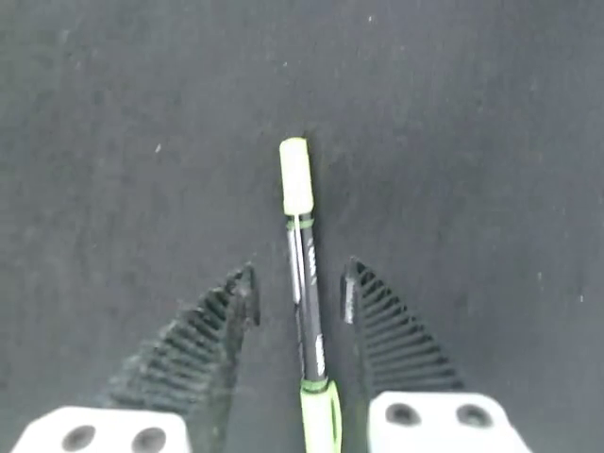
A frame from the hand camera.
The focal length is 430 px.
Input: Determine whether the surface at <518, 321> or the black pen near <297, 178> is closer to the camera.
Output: The black pen near <297, 178>.
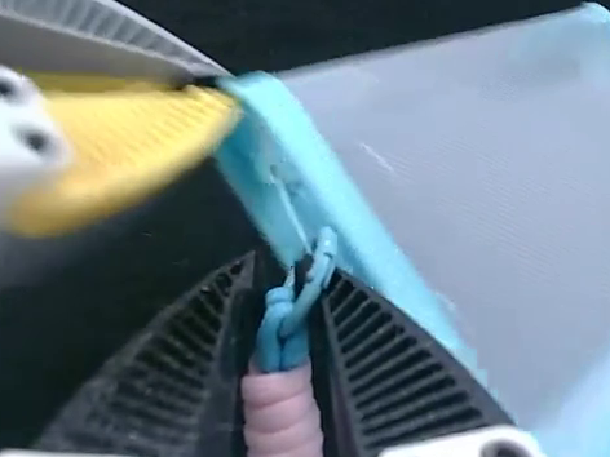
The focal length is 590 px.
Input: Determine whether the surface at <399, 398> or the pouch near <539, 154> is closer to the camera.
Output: The surface at <399, 398>.
